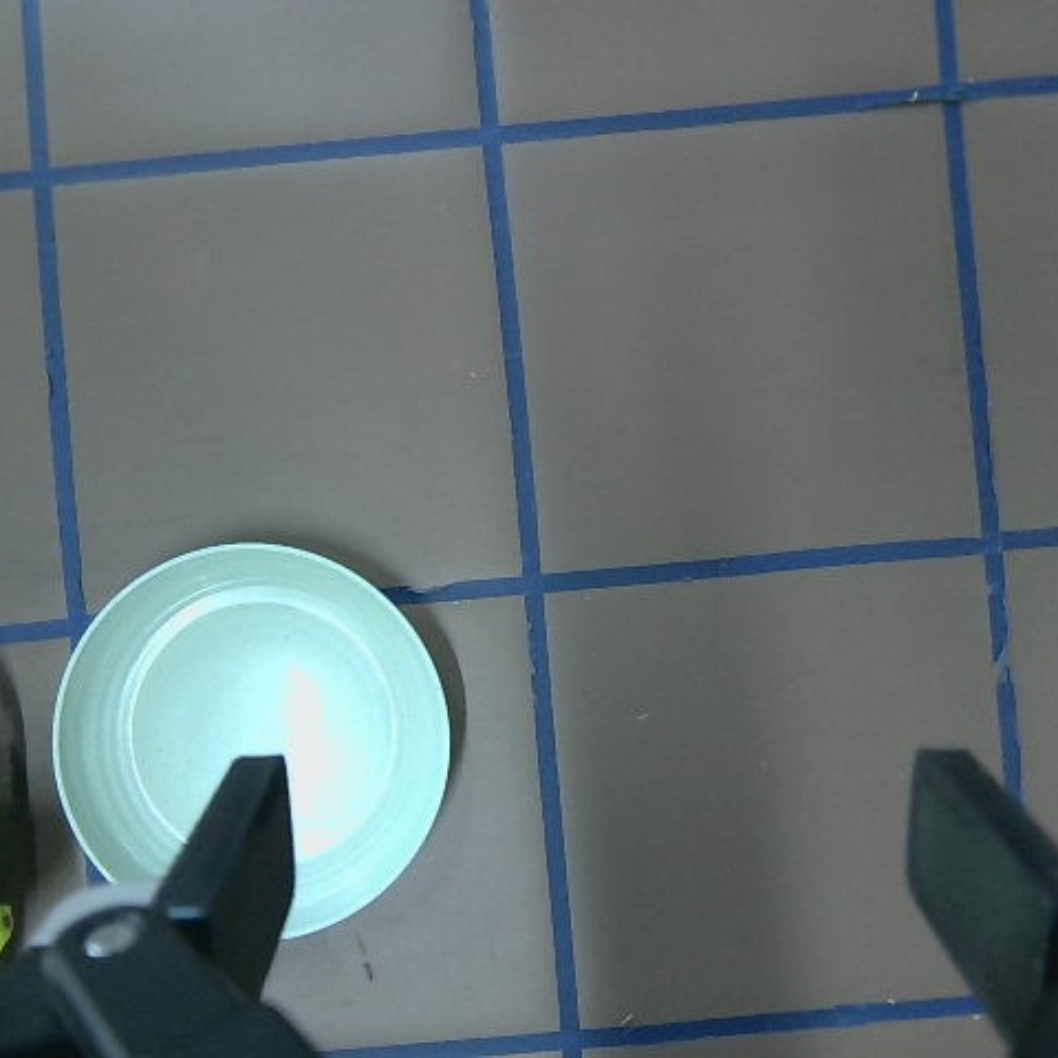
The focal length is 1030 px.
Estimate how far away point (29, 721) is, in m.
0.535
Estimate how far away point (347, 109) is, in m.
0.541
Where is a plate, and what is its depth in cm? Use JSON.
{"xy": [256, 739], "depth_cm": 52.9}
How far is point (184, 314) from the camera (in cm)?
53.9
